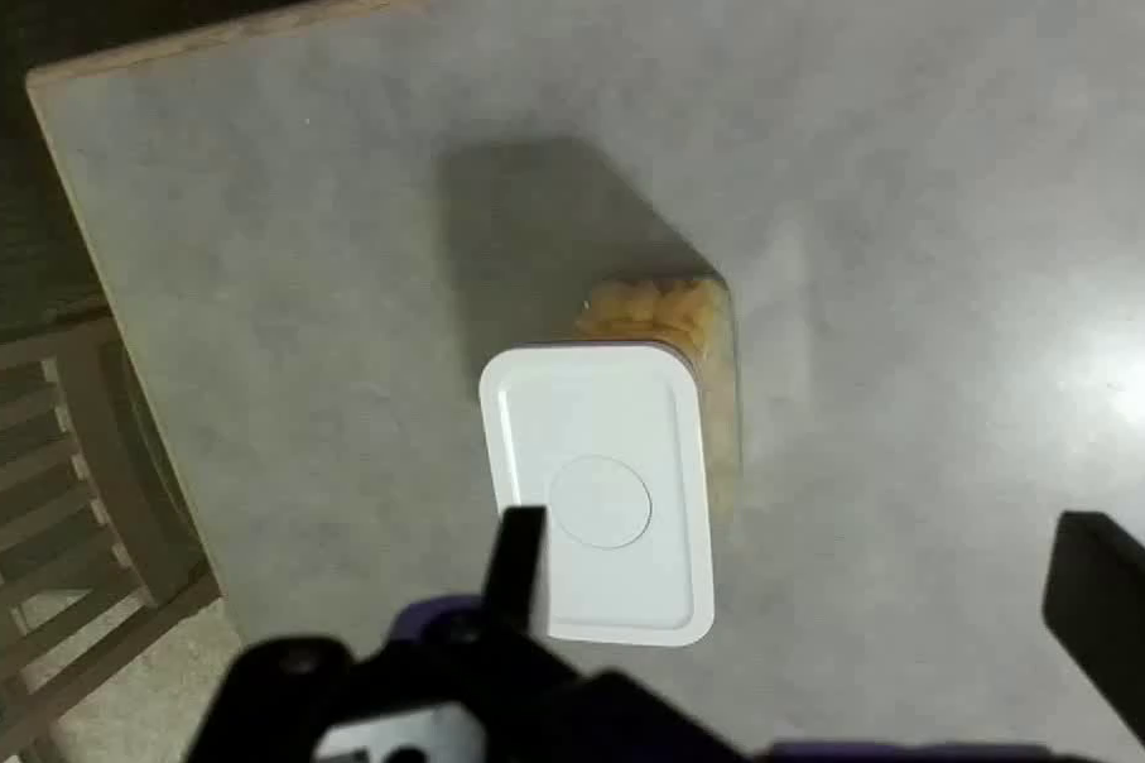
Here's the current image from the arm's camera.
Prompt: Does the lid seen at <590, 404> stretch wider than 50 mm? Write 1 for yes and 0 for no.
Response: 1

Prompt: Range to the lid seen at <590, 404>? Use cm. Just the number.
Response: 43.0

